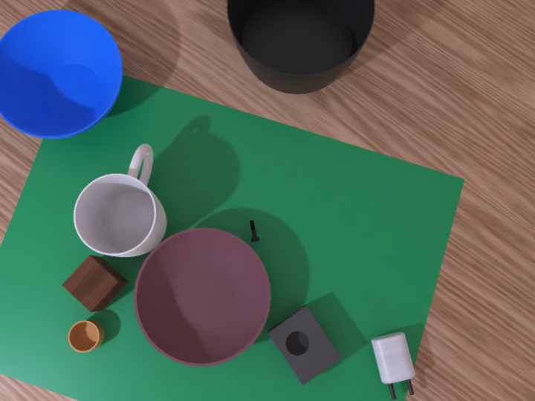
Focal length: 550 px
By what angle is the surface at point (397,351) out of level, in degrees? roughly 1°
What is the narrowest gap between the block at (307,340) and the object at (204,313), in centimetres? roughly 1.0 centimeters
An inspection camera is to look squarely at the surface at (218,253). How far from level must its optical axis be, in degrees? roughly 53°
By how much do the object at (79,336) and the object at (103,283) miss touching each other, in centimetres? roughly 1.2 centimeters
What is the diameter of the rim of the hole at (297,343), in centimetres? roughly 2.4 centimeters
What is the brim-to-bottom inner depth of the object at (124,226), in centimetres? roughly 7.3 centimeters
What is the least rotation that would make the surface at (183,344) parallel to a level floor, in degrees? roughly 47°
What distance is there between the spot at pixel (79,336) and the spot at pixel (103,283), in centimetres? roughly 7.4 centimeters
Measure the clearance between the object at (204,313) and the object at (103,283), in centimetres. roughly 1.7 centimeters
